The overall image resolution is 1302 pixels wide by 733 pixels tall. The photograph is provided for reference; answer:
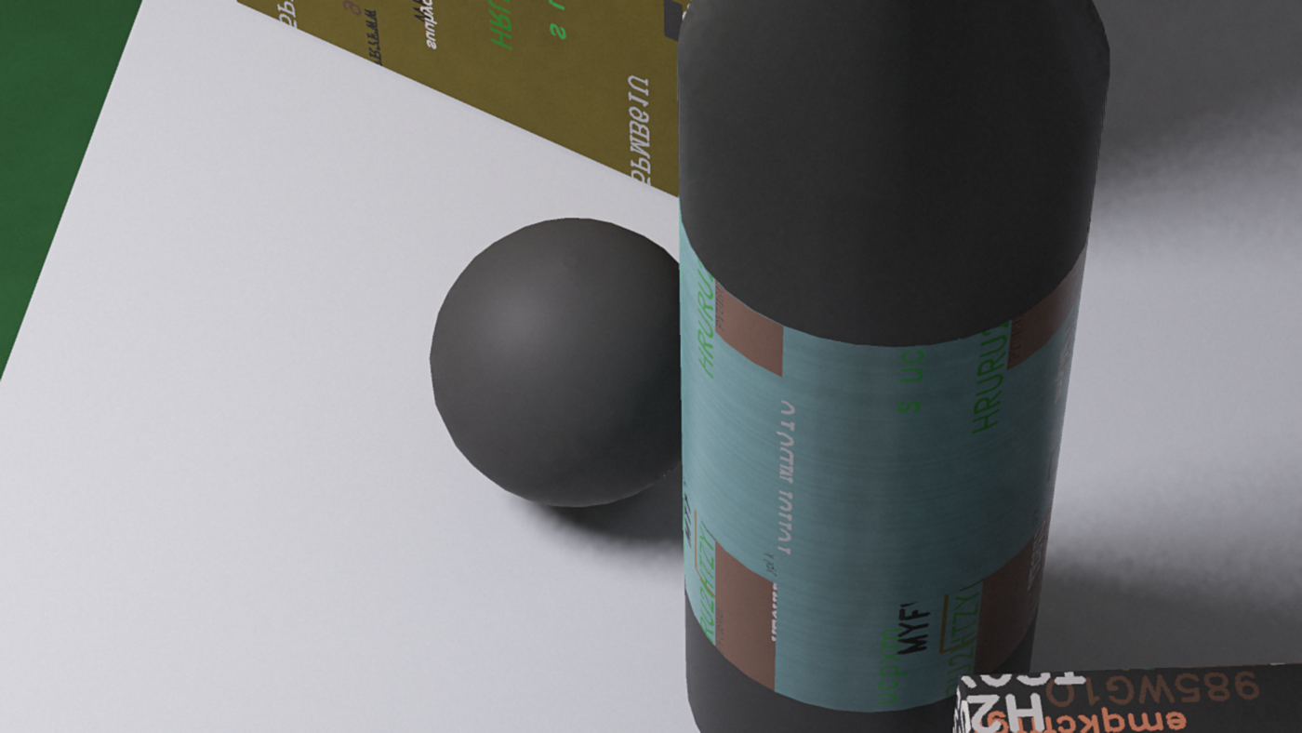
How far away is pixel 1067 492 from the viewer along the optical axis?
67.8 cm

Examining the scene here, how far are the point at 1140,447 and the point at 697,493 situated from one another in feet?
0.514

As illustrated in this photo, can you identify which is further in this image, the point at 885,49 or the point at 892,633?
the point at 892,633

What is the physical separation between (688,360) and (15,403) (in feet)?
0.732

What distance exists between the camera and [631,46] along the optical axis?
28.21 inches

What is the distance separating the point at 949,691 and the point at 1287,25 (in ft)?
0.918

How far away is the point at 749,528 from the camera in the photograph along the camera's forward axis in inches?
21.99

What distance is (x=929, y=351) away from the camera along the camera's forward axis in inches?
19.98

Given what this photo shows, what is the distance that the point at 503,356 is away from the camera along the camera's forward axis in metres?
0.633

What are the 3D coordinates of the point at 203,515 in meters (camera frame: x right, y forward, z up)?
(-0.106, 0.677, -0.035)

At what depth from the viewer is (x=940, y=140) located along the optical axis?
1.560 feet

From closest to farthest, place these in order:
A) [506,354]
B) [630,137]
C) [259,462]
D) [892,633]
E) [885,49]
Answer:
[885,49] < [892,633] < [506,354] < [259,462] < [630,137]

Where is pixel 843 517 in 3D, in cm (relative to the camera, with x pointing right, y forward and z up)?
(3.6, 54.2, -2.9)

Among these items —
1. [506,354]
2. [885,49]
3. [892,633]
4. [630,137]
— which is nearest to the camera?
[885,49]

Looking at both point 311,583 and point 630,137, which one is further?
point 630,137

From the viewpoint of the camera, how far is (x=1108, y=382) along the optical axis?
0.701 meters

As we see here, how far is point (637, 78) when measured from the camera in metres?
0.723

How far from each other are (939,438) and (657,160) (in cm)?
23.0

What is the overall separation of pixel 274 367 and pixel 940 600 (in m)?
0.214

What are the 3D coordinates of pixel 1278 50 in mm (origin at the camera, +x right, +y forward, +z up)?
(171, 781, 86)

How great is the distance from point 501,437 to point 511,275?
0.036 m

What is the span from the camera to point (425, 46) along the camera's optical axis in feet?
2.510
